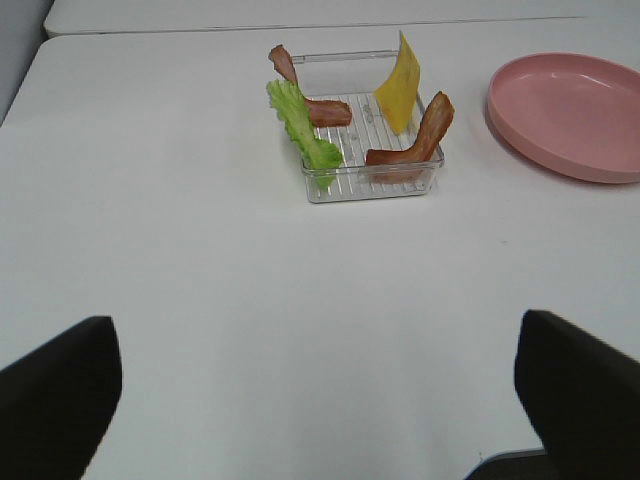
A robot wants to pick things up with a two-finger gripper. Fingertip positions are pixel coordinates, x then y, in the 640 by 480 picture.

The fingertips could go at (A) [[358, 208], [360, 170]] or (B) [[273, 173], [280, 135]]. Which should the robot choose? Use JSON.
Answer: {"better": "A", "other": "finger_hits_object"}

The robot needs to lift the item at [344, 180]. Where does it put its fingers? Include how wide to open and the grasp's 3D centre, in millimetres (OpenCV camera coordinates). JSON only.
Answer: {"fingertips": [[344, 198], [376, 141]], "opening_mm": 90, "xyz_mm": [44, -49, 496]}

